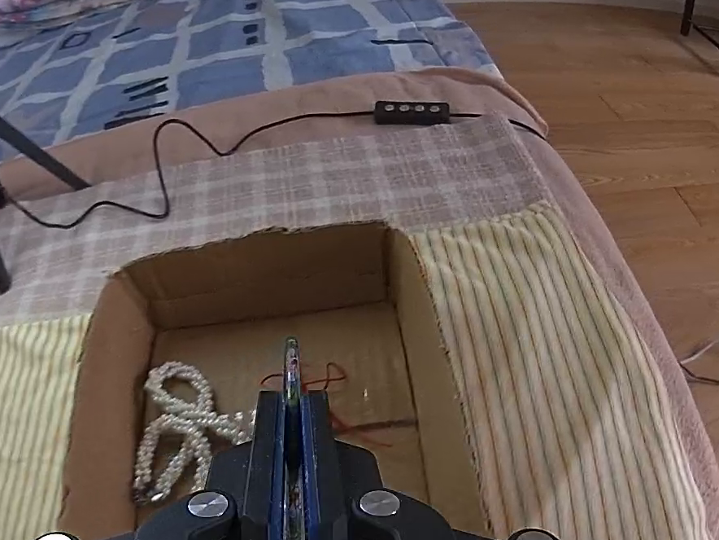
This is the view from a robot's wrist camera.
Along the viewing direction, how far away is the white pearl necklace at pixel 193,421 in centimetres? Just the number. 25.4
